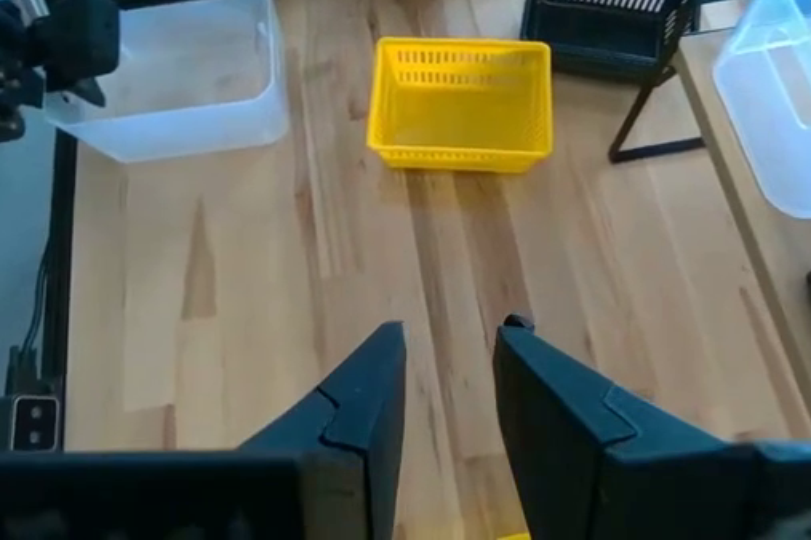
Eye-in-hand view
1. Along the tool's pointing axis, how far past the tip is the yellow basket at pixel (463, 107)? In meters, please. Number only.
0.423
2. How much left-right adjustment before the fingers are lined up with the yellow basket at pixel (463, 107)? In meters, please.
0.046 right
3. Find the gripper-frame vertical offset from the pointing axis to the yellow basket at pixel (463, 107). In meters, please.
0.012 up
